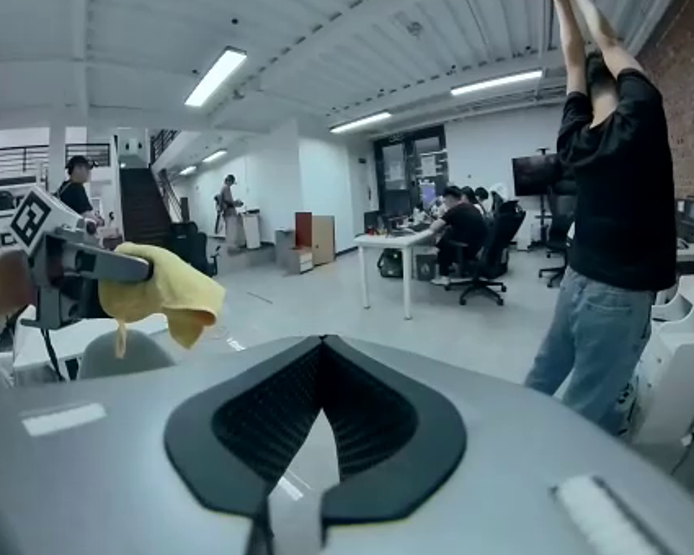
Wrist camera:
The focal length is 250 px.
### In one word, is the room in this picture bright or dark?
Bright

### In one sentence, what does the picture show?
It shows a gripper's view of an open office where a second gripper holds a yellow cloth and several people sit or stand around the room.

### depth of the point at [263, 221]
Around 4.89 m

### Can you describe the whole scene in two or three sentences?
A black gripper is held over a smooth grey surface in a bright, open office with white walls and a ribbed ceiling. At the left, another gripper holds a yellow cloth, while a person in a black T-shirt and jeans stands at the right with arms raised. Other people are in the background, some of them sitting around a white desk.

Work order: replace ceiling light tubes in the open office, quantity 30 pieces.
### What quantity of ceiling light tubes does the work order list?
The work order lists 30 pieces.

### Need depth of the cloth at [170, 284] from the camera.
Around 0.23 m

